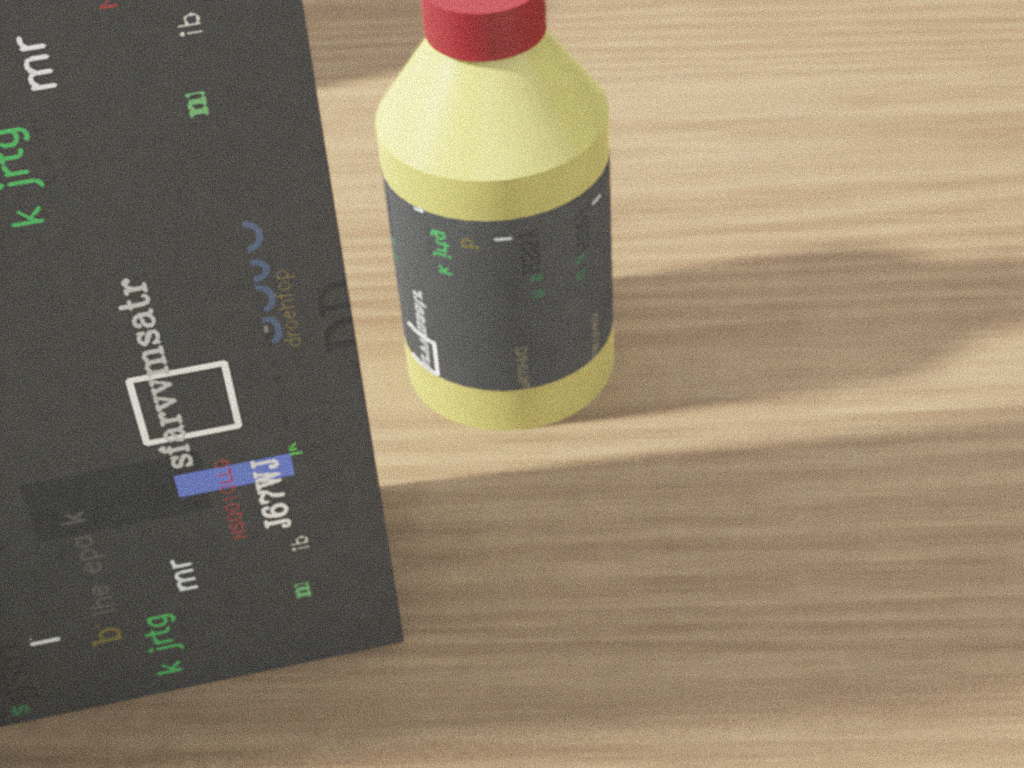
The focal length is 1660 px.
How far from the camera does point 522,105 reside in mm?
401

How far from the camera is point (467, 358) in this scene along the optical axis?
444 mm

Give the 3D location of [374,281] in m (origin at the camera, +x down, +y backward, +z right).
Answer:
(-0.031, -0.511, -0.042)

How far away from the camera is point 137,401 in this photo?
13.29 inches

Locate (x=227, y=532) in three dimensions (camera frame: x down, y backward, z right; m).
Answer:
(0.033, -0.368, -0.063)

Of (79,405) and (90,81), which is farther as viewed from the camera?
(79,405)

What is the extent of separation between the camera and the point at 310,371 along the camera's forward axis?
343 mm

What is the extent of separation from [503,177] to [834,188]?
16.8 centimetres

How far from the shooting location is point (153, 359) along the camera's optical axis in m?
0.331

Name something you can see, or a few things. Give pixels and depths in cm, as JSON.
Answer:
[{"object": "bottle", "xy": [499, 217], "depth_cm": 41.0}]

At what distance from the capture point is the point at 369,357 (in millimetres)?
485

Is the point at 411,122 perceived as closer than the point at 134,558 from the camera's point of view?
No

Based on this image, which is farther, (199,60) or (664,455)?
(664,455)

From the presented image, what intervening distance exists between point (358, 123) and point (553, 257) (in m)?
0.176

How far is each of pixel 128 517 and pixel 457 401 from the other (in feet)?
0.400

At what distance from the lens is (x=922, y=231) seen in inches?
20.23

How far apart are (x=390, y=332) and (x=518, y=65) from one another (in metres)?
0.117

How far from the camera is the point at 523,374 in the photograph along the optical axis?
1.461 ft
